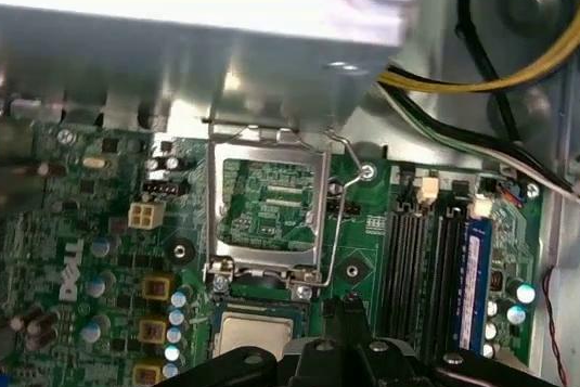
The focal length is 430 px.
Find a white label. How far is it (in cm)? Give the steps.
Pixel: (74, 249)
Edges: (67, 300), (74, 243)
Apparent size = √((74 − 67)² + (300 − 243)²) = 57 px
Physical size ≈ 2.5 cm
Depth = focal length × physical size ÷ apparent size = 430 × 2.5 ÷ 57 = 18.9 cm
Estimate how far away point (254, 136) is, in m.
0.174
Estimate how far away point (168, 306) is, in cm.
18.4
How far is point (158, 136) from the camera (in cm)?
18.9
